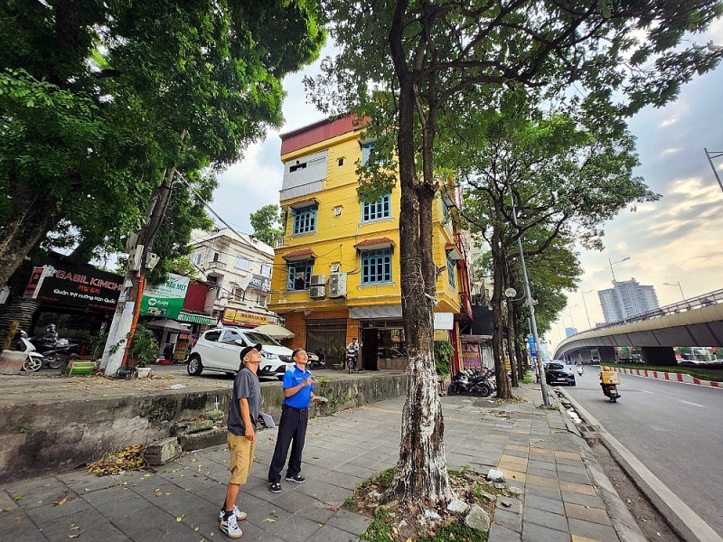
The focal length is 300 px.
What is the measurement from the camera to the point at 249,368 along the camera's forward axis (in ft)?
11.1

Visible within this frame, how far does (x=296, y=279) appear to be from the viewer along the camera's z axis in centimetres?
1725

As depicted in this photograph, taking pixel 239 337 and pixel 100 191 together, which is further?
pixel 239 337

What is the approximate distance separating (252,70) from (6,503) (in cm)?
1092

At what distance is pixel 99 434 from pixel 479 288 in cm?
3095

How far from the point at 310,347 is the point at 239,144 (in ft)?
36.8

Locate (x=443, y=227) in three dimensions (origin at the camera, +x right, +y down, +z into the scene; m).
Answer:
(4.25, -2.27, 15.44)

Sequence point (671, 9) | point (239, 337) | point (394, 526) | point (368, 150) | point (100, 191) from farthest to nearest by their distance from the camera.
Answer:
1. point (368, 150)
2. point (239, 337)
3. point (100, 191)
4. point (671, 9)
5. point (394, 526)

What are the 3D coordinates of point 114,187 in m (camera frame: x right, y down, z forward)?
(-5.73, -1.94, 6.90)

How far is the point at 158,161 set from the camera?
7625mm

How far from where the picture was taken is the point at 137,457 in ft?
13.9

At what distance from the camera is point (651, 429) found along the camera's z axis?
770cm

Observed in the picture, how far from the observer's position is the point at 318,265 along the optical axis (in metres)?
16.7

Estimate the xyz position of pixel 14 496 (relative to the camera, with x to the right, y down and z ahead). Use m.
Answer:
(-3.64, 2.36, 3.11)

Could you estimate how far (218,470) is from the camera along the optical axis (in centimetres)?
411

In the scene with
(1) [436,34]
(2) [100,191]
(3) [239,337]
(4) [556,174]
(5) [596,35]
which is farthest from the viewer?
(4) [556,174]

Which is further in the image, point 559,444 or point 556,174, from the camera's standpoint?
point 556,174

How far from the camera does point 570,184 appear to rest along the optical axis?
11.8 metres

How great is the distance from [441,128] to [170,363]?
19146mm

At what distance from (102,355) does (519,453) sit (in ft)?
36.4

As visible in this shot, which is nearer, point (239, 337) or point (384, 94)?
point (384, 94)

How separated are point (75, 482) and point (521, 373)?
28.8m

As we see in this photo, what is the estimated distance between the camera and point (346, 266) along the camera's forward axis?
52.2ft
